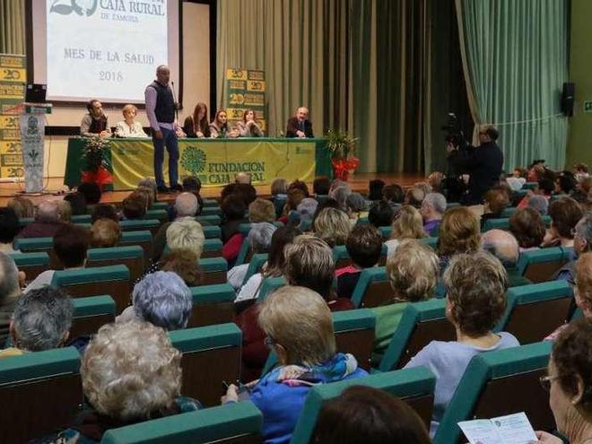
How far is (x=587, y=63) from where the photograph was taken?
14030 millimetres

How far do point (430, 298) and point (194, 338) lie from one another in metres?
1.09

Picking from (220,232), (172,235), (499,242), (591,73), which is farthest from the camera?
(591,73)

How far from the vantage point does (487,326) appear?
2427 millimetres

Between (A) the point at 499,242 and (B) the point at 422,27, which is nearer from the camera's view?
(A) the point at 499,242

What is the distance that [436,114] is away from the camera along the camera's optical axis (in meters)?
15.5

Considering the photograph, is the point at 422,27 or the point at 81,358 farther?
the point at 422,27

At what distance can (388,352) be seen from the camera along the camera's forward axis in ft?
8.82

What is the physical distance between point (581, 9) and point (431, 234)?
1040 cm

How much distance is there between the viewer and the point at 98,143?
30.6ft

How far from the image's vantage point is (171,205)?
6.43m

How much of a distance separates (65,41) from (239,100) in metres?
3.25

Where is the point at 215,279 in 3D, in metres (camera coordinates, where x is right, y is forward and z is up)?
(-0.39, 3.94, -0.28)

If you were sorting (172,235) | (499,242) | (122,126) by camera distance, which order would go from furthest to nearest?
(122,126) > (172,235) > (499,242)

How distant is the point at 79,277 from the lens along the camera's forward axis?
3.43 m

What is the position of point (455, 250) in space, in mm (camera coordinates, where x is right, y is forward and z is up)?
(774, 3917, -140)

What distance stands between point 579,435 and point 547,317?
1.47 meters

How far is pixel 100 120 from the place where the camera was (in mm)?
9942

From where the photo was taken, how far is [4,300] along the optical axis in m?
3.03

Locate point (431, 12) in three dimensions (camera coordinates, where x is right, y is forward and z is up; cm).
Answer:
(255, 1512, 394)

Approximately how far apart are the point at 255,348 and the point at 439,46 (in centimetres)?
1331

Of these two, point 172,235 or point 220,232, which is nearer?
point 172,235

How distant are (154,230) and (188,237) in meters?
1.59
